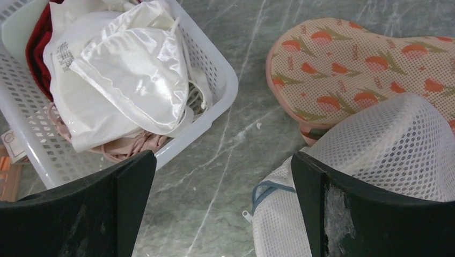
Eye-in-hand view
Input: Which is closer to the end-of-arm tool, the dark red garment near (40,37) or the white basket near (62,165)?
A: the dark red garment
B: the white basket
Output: B
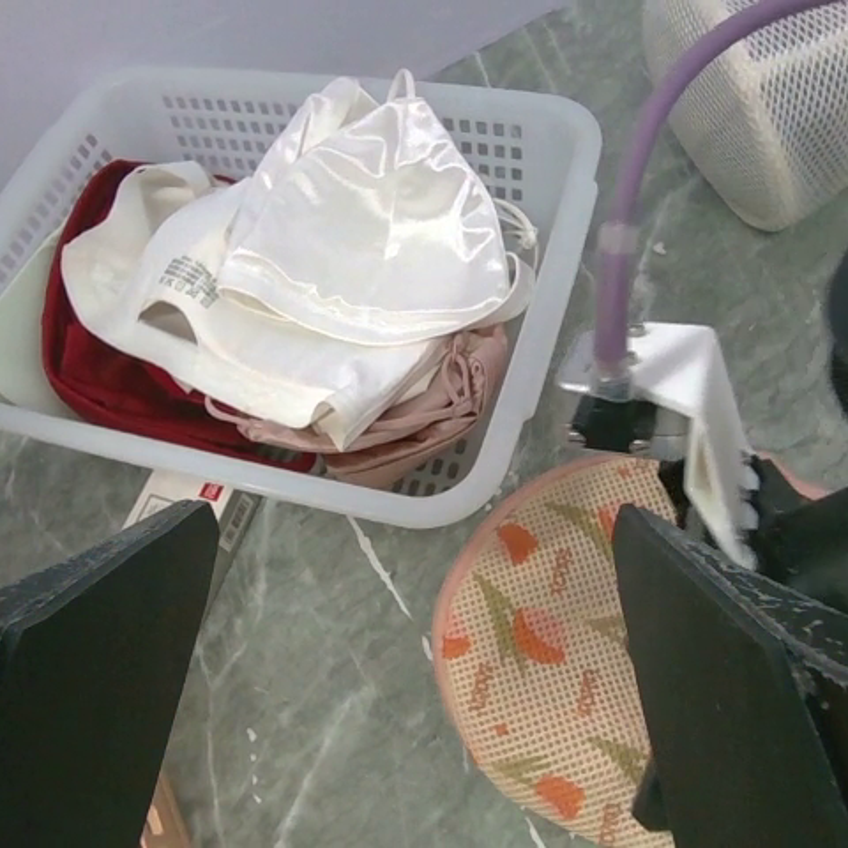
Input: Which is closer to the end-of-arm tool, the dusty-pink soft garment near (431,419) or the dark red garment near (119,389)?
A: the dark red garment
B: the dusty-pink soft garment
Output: B
